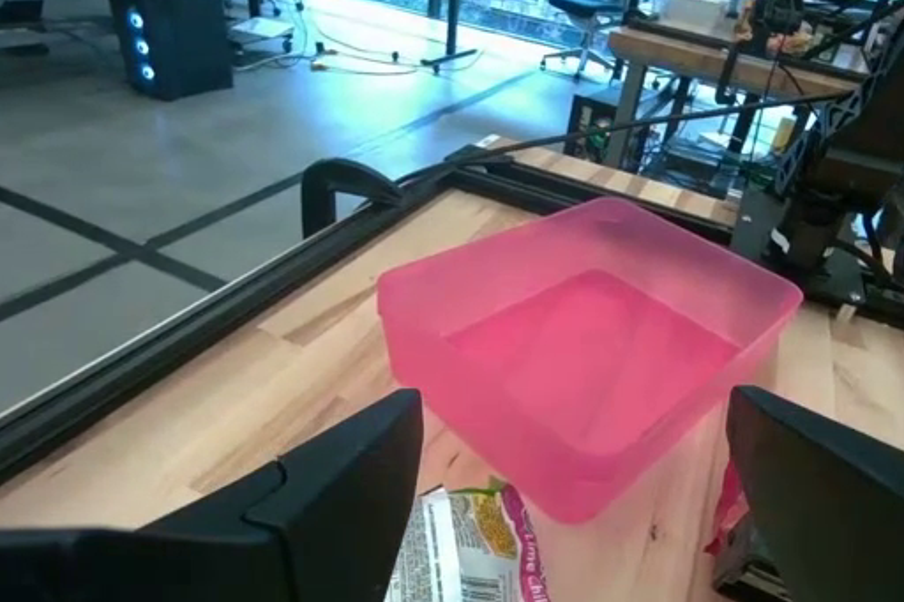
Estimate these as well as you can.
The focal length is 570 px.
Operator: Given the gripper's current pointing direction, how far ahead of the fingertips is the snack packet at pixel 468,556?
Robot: 9.2 centimeters.
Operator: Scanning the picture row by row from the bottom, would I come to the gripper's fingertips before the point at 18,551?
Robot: No.
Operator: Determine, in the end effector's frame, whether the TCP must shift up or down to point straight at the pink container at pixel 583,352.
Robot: Down.
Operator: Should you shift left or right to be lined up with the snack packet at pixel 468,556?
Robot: Left.
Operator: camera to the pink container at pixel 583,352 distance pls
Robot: 42.8 centimeters.
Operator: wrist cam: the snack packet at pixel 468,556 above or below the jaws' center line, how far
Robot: 12.1 centimeters down.
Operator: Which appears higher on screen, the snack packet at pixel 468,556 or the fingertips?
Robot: The fingertips.
